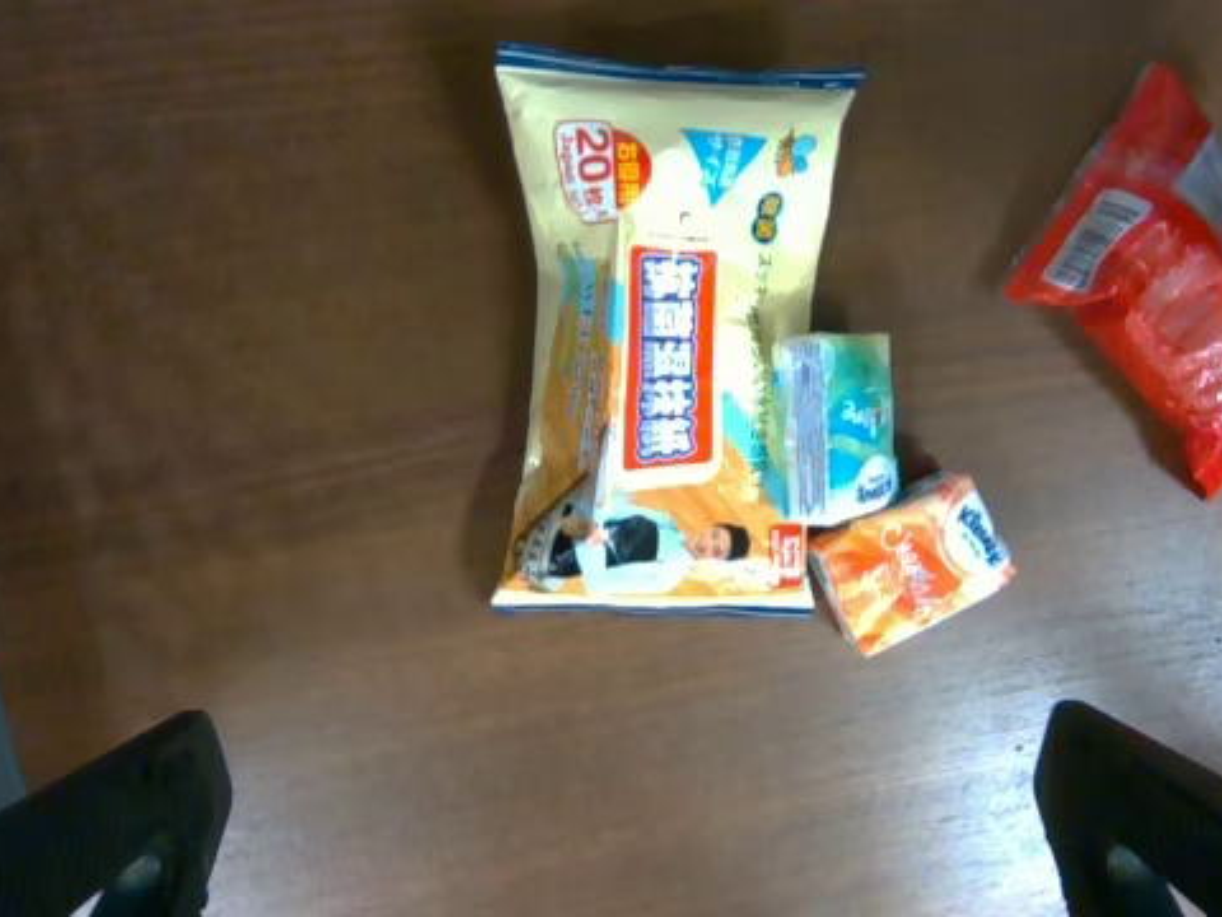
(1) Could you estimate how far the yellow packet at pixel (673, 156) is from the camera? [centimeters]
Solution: I'd estimate 29.3cm.
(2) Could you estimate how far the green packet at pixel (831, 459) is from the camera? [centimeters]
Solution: I'd estimate 31.7cm.
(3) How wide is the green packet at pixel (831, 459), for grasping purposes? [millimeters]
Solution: Close to 48mm.
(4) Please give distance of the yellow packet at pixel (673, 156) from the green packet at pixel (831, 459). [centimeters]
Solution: It's about 12.6cm.
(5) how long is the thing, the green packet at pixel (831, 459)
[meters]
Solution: It measures roughly 0.072m.
